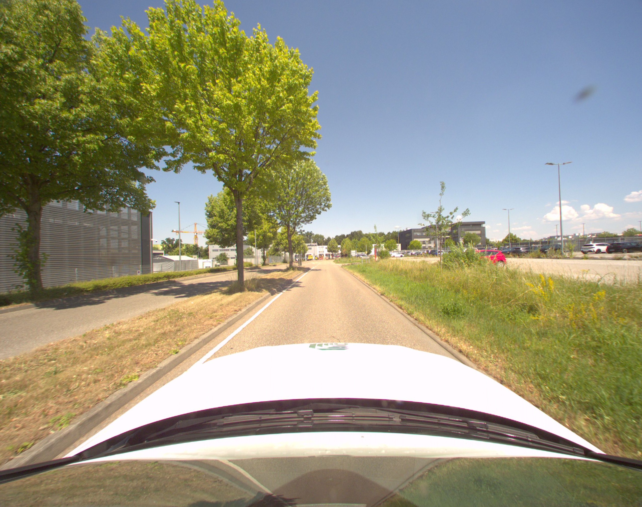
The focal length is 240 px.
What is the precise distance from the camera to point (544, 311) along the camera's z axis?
15.8 ft

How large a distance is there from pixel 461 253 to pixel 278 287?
11.5 meters

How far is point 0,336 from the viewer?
15.5 feet

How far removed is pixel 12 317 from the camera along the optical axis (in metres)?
6.05

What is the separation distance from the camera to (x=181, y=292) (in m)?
10.2

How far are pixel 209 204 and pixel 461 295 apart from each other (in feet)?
76.0

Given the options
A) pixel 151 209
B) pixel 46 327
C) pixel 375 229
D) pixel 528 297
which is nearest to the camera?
pixel 528 297

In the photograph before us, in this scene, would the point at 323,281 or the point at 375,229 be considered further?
the point at 375,229

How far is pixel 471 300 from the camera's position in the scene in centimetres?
653

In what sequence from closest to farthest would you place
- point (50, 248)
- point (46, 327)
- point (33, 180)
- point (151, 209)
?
point (46, 327) < point (33, 180) < point (151, 209) < point (50, 248)

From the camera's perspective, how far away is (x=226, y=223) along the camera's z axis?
23.0 meters

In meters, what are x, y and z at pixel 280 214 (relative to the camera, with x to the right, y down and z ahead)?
(-3.62, -3.00, 19.31)

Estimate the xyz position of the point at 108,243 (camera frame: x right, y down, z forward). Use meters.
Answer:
(-20.96, -0.85, 23.21)

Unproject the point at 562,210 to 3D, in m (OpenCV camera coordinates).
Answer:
(25.26, -4.37, 25.57)

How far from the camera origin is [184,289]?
1104cm

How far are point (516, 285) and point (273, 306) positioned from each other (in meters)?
6.27

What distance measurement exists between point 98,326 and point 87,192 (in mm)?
7391

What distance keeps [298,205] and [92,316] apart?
1583cm

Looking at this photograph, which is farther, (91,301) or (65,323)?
(91,301)

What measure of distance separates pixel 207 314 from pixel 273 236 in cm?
3120

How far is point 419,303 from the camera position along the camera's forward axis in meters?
6.15

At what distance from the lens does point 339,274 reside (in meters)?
19.2
